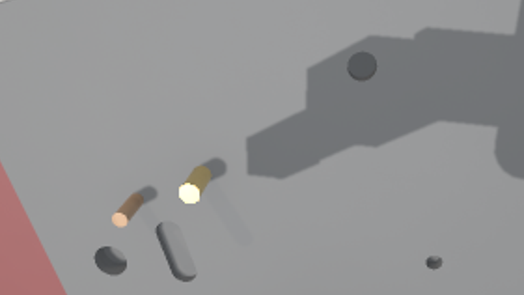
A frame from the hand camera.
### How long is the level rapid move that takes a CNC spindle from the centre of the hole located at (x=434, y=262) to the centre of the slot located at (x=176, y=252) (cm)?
8.2

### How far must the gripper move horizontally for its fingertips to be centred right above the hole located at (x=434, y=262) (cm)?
3.8

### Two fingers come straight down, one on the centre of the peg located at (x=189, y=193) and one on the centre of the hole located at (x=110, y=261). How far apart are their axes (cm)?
4.7

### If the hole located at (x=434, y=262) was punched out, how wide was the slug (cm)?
0.5

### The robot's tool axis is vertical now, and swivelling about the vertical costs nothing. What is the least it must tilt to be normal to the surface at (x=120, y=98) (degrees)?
0

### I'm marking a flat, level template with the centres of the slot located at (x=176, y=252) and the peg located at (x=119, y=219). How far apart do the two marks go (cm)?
2.2

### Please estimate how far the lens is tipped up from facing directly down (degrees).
22

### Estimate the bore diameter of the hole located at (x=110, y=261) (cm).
1.1

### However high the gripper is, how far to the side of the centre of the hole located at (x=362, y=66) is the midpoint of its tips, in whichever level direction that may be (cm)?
4.4

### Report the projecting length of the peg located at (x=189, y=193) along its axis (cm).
1.4

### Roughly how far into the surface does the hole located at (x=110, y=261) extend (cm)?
0.8

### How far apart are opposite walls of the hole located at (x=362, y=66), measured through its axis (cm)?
0.8

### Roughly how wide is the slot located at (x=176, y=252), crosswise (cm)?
0.9

